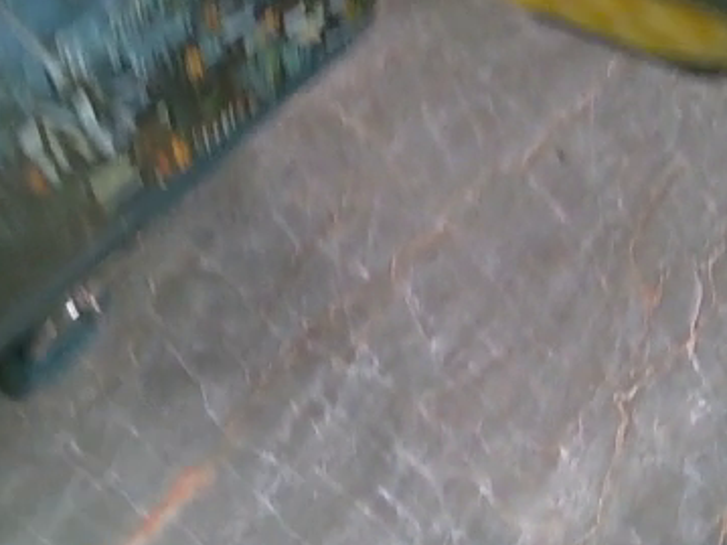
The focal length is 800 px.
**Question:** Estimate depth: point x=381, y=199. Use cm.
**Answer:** ~24.7 cm

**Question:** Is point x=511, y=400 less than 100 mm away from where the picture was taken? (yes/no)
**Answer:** no

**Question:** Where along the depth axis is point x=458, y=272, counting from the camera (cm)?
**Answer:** ~25.6 cm

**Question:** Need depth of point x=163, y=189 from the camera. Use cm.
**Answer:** ~12.8 cm

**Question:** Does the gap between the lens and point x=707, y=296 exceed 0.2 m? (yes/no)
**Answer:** yes

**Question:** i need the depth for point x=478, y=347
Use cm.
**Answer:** ~25.2 cm

